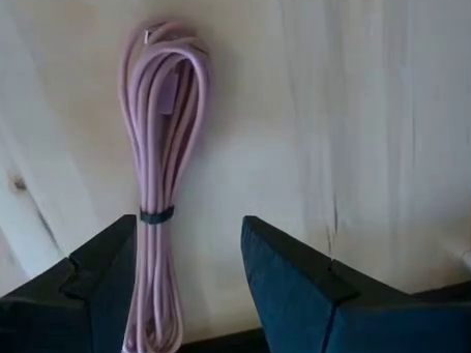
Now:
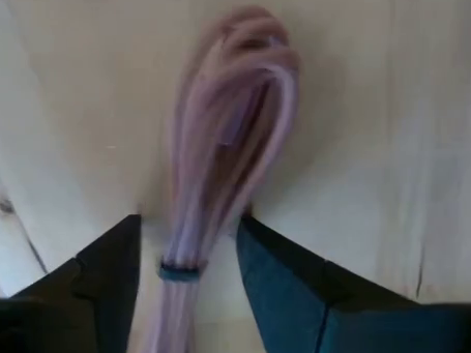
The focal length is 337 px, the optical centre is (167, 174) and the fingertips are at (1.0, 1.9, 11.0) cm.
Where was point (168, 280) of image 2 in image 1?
[145, 223]
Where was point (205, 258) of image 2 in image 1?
[170, 203]
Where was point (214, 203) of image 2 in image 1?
[168, 160]
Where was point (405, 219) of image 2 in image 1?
[316, 173]
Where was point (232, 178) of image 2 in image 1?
[177, 138]
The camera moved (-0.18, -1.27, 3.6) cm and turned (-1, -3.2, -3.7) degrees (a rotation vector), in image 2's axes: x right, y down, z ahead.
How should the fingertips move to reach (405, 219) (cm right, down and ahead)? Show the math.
Same point in image 1: (316, 173)
Lens distortion: small
Corrected for the turn = (316, 173) rotated by (1, 3.2, 3.7) degrees = (339, 178)
Shift in x = 339 - 405 = -66 px
Pixels from centre = 339 - 167 = 172 px
Depth = (focal length * move right - pixels from centre * move ahead) / shift = (337 * (-0.18) - 172 * 3.6) / (-66) = (-60.66 - 619.2) / (-66) = -679.86 / (-66) = 10.3 cm
Right of the camera = (x - centre x) * depth / focal length = (405 - 167) * 10.3 / 337 = 7.3 cm
Down from the camera = (y - centre y) * depth / focal length = (219 - 174) * 10.3 / 337 = 1.4 cm
From the fingertips = (right, down, depth) - fingertips = (7.3, 1.4, 10.3) - (1.0, 1.9, 11.0) = (6.3, -0.5, -0.7) cm
Between the fingers? no
